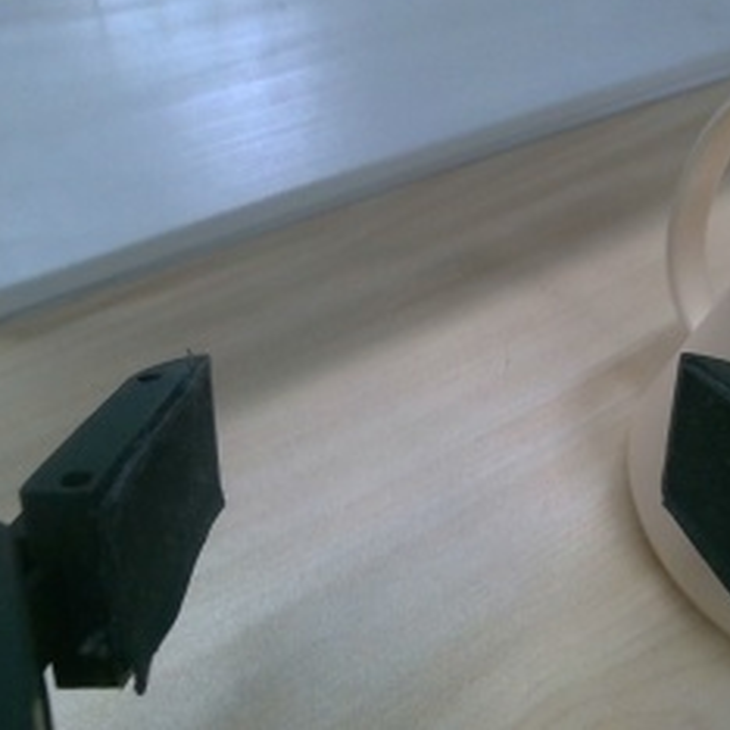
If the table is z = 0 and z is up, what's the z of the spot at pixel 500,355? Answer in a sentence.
It's 0.0 inches up.
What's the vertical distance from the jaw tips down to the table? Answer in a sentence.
The tips are 2.1 inches up.
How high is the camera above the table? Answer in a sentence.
The camera is at 5.8 inches.
